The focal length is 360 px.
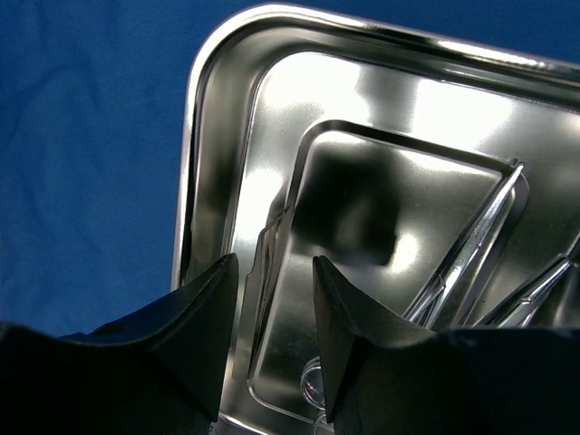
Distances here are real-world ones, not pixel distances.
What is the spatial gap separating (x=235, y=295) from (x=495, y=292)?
0.375ft

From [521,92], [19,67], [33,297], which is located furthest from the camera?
[33,297]

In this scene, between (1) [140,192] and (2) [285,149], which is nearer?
(2) [285,149]

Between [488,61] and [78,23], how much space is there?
171 millimetres

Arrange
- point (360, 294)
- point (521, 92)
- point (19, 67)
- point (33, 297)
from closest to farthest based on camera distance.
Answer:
point (360, 294) < point (521, 92) < point (19, 67) < point (33, 297)

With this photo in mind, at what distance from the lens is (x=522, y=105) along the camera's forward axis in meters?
0.130

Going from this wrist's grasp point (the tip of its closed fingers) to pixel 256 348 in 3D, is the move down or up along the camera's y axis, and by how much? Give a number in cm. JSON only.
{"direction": "down", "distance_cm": 5.5}

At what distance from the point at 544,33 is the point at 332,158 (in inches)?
3.36

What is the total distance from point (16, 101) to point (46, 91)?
20mm

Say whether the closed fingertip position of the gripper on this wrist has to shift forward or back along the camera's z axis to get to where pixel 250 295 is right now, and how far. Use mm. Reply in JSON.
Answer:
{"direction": "forward", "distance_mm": 39}

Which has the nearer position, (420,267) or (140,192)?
(420,267)

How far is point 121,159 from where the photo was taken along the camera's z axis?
18.0 cm

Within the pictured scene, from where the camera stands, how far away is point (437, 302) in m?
0.166

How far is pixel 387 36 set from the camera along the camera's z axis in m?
0.098

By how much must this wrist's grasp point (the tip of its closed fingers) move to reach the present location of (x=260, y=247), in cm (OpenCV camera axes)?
(-0.9, -0.4, 2.8)

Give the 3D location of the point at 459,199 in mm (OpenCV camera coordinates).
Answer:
(71, -9, 147)

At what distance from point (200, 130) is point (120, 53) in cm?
7.8

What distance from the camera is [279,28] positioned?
0.345ft

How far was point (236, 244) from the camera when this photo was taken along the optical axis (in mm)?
180

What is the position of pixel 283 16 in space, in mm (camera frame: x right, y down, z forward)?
(-1, -58, 100)

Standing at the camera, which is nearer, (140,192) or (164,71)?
(164,71)

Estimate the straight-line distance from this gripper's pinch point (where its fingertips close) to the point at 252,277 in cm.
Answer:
3.9

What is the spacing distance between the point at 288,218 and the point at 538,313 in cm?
11.7

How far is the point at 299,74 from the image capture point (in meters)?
0.145

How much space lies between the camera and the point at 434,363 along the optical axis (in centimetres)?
3.4

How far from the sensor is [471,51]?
9.4 cm

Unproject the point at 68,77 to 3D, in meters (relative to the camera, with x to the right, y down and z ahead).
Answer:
(-0.108, -0.071, 0.172)
